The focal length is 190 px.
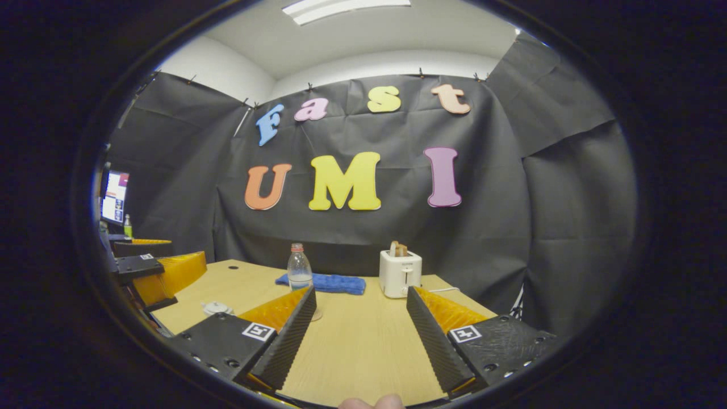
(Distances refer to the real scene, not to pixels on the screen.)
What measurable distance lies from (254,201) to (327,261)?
0.611 metres

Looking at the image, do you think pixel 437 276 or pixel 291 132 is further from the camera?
pixel 291 132

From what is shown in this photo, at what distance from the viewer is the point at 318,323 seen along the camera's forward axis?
0.382m

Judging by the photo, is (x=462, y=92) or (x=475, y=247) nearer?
(x=475, y=247)

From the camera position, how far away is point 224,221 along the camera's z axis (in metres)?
1.037

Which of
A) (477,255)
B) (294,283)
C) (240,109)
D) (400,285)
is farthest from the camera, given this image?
(240,109)

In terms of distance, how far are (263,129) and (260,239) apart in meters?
0.930

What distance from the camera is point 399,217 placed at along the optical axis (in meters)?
0.787

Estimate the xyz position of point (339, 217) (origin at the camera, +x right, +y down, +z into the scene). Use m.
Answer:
(-0.117, 0.048, 0.841)

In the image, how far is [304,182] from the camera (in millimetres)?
920

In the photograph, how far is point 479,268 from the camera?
67.0 cm

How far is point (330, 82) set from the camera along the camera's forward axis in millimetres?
1149

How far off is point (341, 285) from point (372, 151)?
0.710 m

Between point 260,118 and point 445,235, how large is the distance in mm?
1641

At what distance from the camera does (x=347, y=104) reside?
97.7 centimetres

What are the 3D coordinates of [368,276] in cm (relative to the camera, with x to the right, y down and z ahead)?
(1.7, 36.4, 80.7)

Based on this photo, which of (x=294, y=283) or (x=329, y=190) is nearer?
(x=294, y=283)

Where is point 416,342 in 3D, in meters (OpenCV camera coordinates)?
(0.115, 0.335, 0.288)

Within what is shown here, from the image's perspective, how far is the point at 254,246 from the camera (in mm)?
921

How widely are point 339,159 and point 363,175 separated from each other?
166mm

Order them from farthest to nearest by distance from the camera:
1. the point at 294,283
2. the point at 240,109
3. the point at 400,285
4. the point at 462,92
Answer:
the point at 240,109
the point at 462,92
the point at 400,285
the point at 294,283

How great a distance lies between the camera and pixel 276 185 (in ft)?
3.142

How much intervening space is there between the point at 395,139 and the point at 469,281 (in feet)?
2.832
